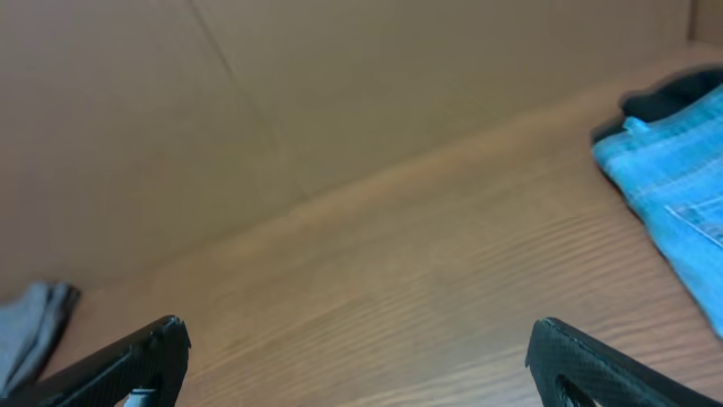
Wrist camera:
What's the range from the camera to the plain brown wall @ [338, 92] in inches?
21.8 inches

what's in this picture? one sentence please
two black gripper fingers are over a brown wood-look surface by a plain beige-brown wall, with folded blue fabric and something black on the right and a bit of greyish cloth on the left.

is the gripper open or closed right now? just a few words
it's wide open

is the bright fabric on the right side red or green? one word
blue

